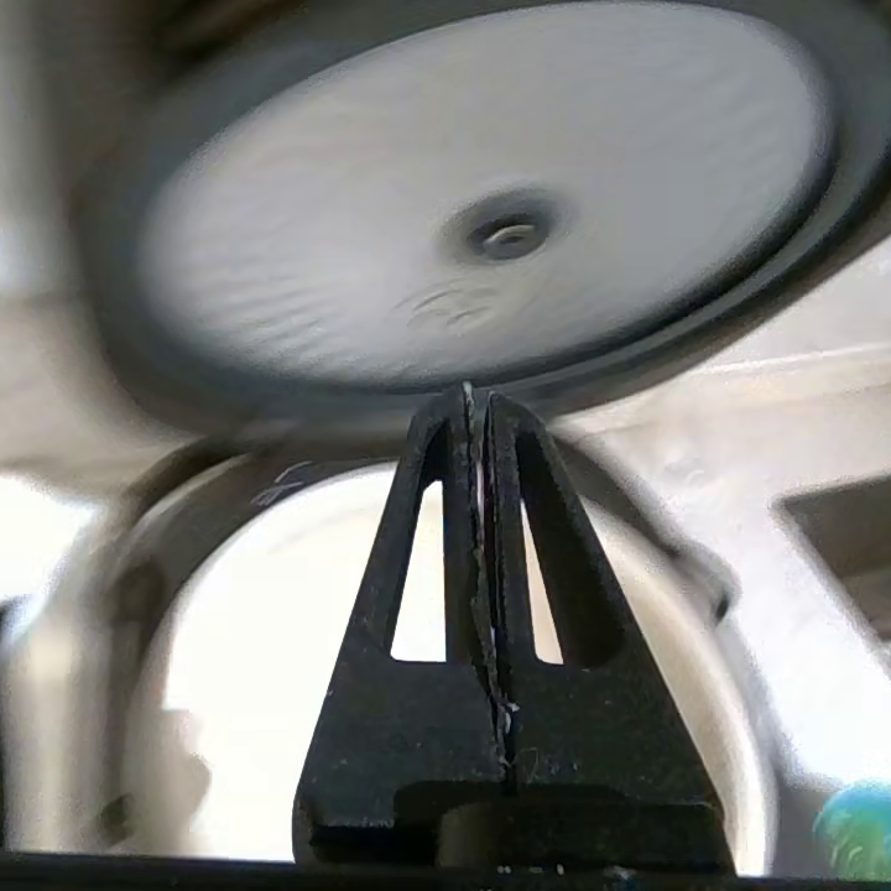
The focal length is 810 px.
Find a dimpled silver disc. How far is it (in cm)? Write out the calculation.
Position in the image: (631, 115)
Endpoints: (144, 276), (831, 116)
Size in the image = sqrt((831 - 144)^2 + (276 - 116)^2) = 705 px
Physical size ≈ 19.7 cm
Depth = focal length * physical size / size in the image = 810 * 19.7 / 705 = 22.6 cm
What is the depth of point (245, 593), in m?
0.377
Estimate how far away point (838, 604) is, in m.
0.601
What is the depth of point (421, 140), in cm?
21.1
